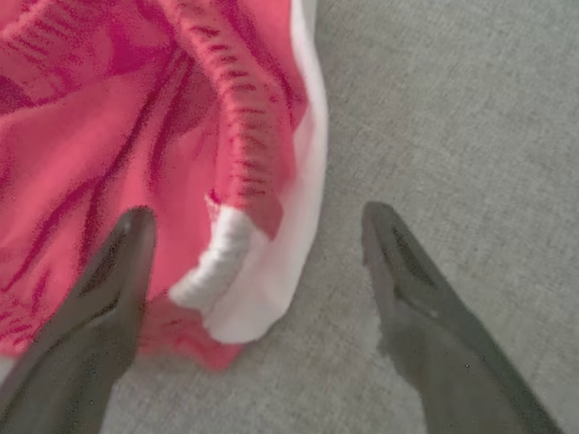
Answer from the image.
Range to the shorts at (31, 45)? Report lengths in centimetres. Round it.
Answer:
11 cm
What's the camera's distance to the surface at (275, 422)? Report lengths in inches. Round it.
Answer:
5 in
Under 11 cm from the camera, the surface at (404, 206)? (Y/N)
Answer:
N
